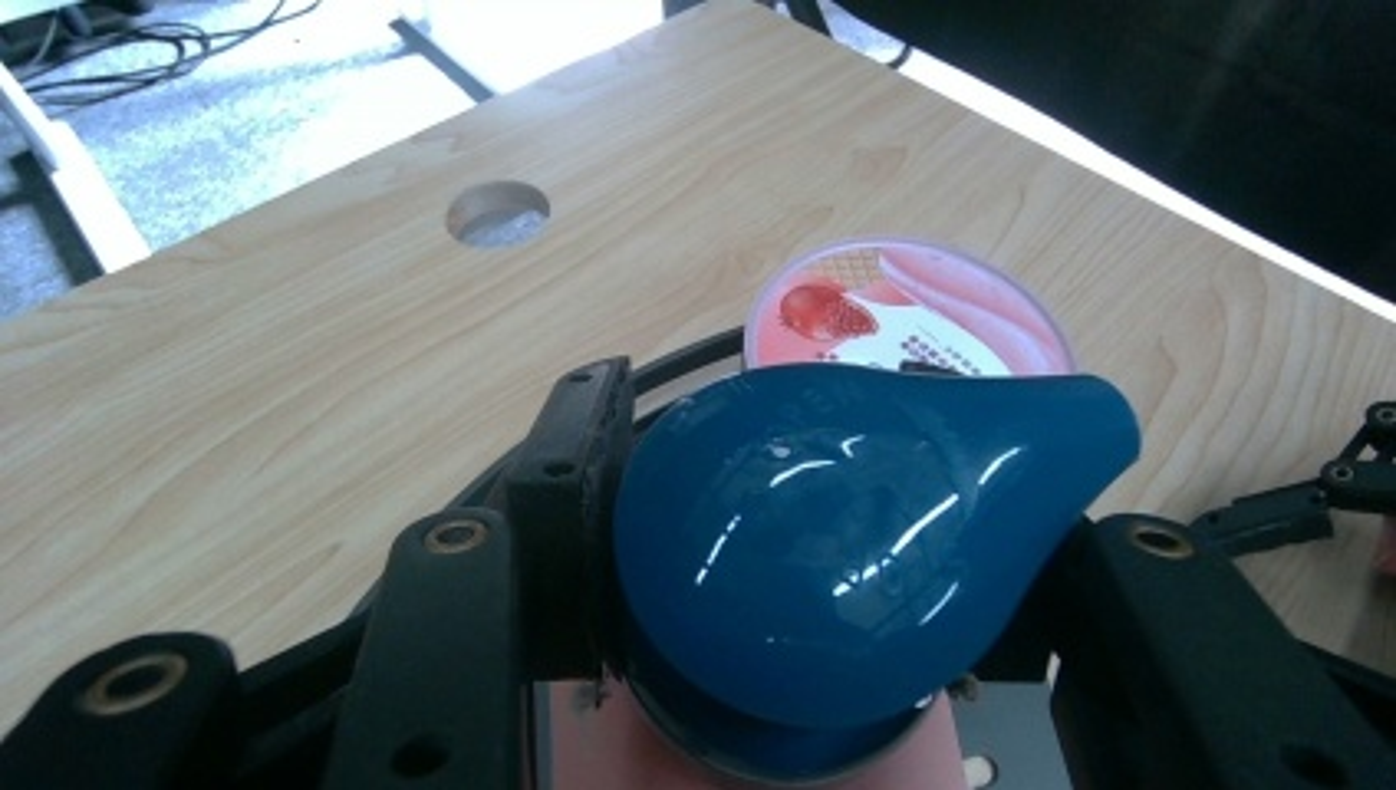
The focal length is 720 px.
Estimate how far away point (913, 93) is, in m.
0.413
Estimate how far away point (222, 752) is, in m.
0.057
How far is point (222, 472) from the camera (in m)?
0.260
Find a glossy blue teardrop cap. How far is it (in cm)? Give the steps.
Position in the image: (851, 501)
Endpoints: (613, 538), (1044, 557)
Size in pixels = sqrt((1044 - 613)^2 + (557 - 538)^2) = 431 px
Actual size ≈ 4.6 cm
Depth = focal length * actual size / size in pixels = 720 * 4.6 / 431 = 7.7 cm
